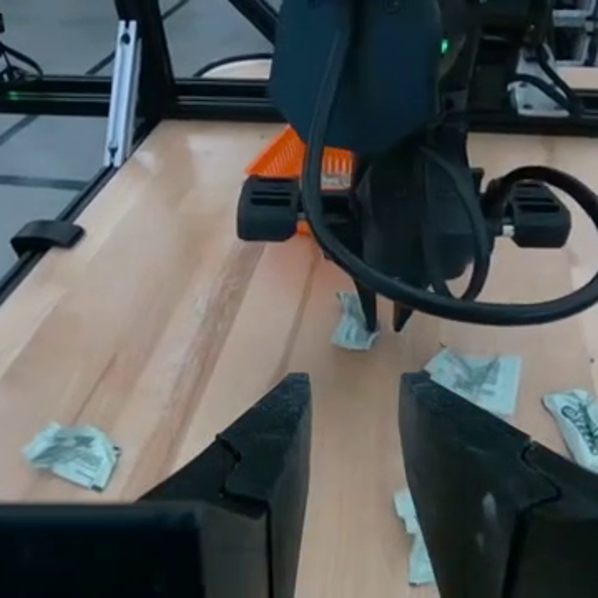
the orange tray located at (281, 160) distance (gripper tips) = 376 mm
